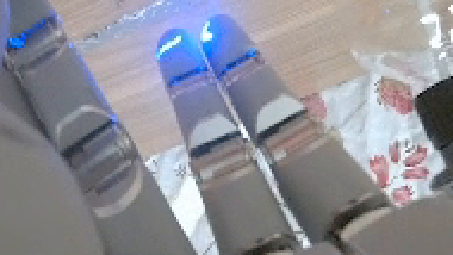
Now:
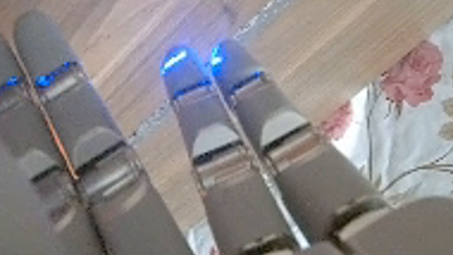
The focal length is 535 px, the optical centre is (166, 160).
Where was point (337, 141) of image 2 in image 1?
hidden
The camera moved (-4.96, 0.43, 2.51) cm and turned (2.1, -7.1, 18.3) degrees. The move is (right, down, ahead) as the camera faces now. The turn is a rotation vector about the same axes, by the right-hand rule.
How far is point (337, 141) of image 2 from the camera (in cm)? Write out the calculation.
Same point in image 1: hidden, so can't triangulate
Estimated depth ≈ 55.1 cm
